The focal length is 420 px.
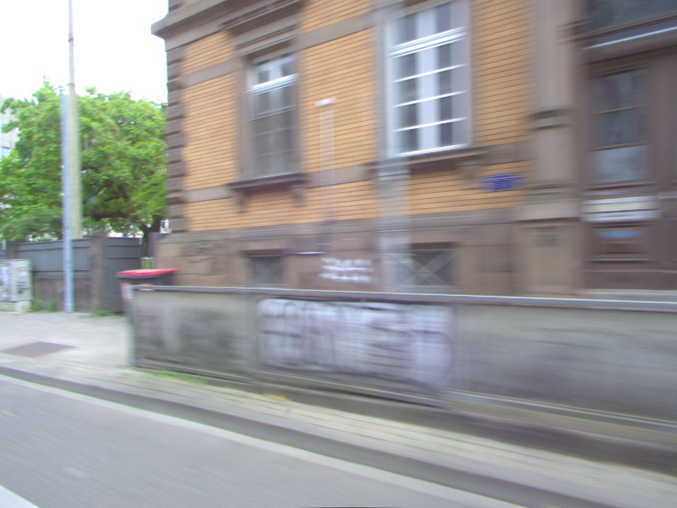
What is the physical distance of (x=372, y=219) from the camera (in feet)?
21.9

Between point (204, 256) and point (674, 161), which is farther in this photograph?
point (204, 256)

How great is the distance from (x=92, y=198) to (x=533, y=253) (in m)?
24.9

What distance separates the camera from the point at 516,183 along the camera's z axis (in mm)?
5637

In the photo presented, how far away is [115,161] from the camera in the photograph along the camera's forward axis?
2012 centimetres

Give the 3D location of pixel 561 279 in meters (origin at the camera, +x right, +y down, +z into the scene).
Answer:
(2.69, 0.29, 4.92)

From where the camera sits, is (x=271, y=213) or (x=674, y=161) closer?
(x=674, y=161)

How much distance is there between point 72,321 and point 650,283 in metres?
10.8

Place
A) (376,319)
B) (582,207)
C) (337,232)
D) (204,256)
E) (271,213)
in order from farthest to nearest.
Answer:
1. (204,256)
2. (271,213)
3. (337,232)
4. (582,207)
5. (376,319)

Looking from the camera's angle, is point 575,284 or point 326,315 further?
point 575,284

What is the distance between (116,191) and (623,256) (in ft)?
87.7

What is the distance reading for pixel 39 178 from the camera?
19.5 metres

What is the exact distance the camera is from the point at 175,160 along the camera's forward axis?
907 cm

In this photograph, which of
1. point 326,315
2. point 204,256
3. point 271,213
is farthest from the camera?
point 204,256

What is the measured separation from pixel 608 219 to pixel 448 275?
88.1 inches

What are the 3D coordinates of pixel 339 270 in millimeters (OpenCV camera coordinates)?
(26, 263, 6777)

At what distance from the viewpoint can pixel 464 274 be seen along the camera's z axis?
18.8 feet

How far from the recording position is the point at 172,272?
8.44 m

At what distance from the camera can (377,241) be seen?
6387mm

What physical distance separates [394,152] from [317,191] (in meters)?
3.77

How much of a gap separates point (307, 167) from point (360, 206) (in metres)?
1.26

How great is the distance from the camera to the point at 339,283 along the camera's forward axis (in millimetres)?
6751

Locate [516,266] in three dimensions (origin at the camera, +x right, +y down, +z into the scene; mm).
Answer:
(2335, 158, 5399)
